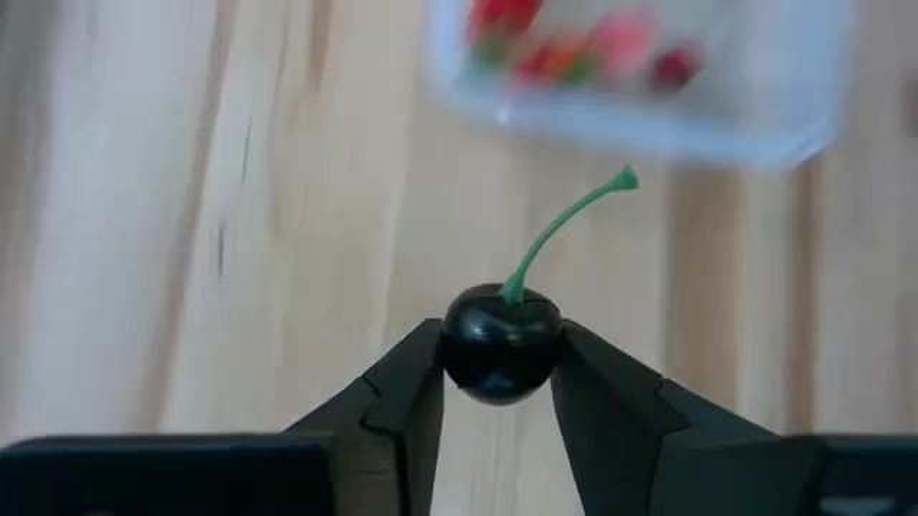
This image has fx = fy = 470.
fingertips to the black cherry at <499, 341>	0.8 in.
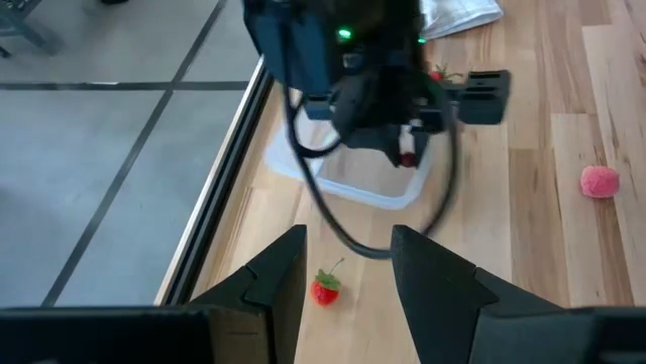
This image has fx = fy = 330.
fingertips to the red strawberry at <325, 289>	8.7 in.
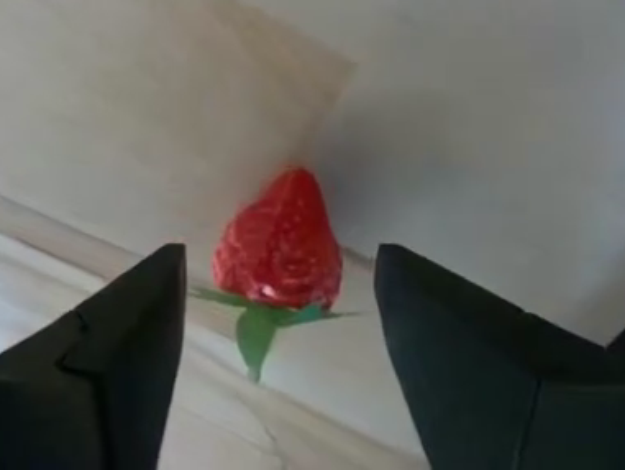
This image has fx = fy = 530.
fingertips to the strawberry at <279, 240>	0.5 in.
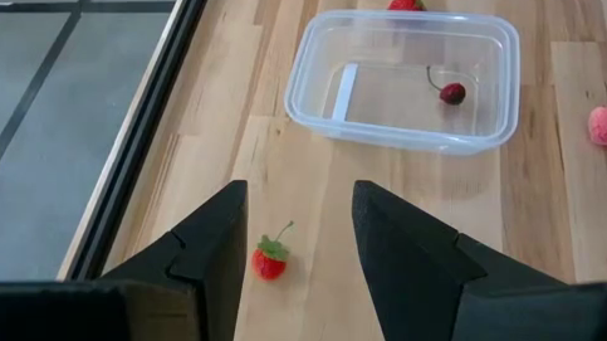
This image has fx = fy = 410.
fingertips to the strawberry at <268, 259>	8.7 in.
